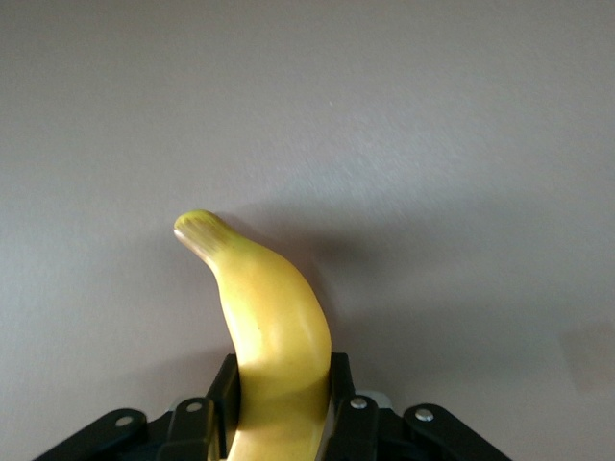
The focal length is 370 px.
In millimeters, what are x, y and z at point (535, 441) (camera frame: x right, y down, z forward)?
(103, 94, 169)

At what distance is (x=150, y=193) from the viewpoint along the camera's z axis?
0.174m

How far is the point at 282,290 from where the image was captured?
0.473 feet

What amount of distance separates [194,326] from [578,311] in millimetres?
175

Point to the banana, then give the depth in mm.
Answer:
(270, 307), 141 mm

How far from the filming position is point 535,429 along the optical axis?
168 millimetres

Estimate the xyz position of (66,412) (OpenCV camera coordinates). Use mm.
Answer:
(-123, 90, 186)

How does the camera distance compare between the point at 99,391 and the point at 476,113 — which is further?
the point at 99,391

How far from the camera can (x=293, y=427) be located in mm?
136

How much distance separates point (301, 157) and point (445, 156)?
0.064 meters

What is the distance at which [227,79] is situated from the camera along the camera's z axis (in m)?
0.168

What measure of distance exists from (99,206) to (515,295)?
0.645 ft

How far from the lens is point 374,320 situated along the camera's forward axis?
0.171 meters

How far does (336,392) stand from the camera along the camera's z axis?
128 mm

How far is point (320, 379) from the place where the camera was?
14.0 cm

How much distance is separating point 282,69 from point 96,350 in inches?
6.35

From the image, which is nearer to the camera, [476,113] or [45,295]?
[476,113]
